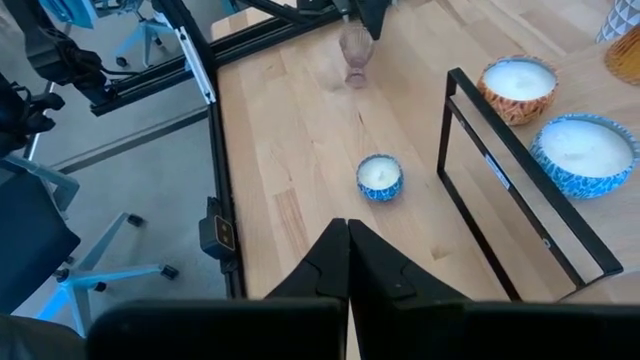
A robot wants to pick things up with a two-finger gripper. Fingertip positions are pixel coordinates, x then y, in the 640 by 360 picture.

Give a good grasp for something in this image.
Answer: [[352, 187], [410, 178]]

